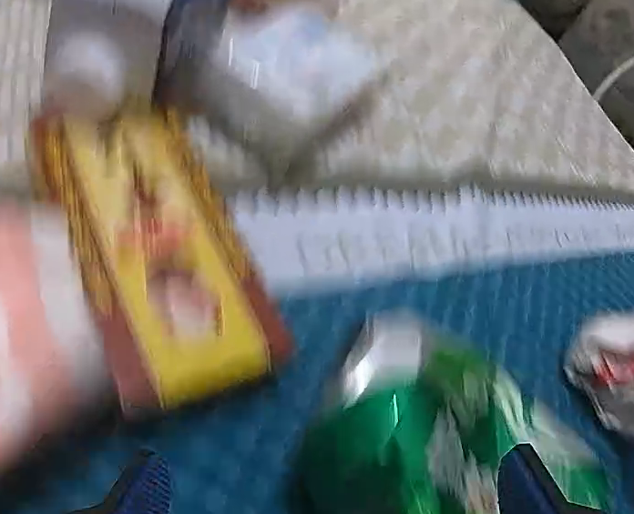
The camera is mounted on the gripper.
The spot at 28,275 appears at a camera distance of 5 in.
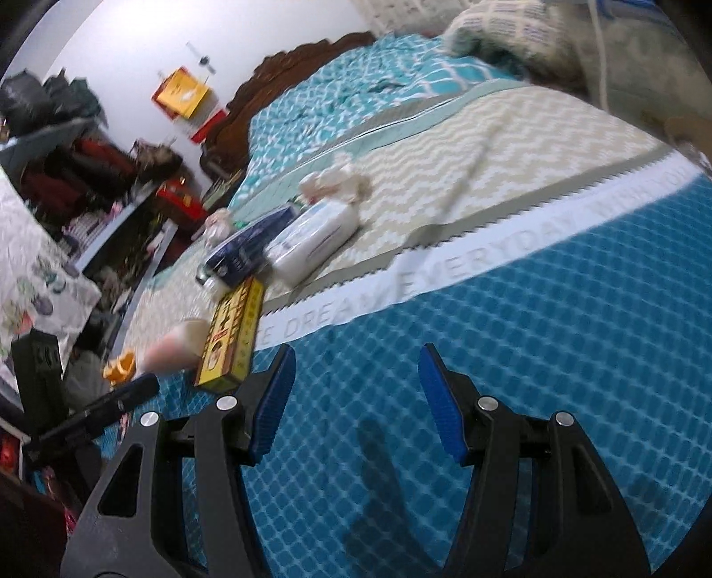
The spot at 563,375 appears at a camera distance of 4 in.
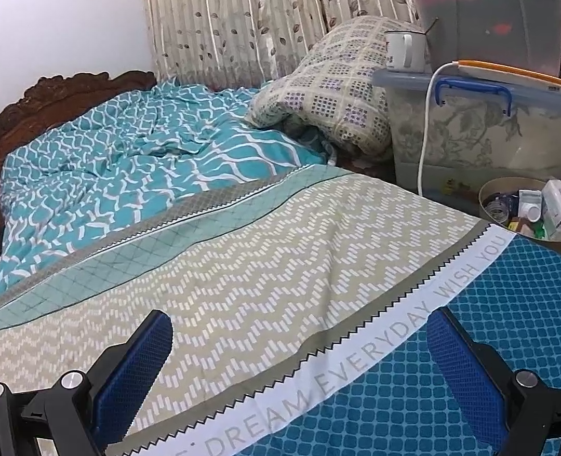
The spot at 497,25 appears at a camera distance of 16 in.
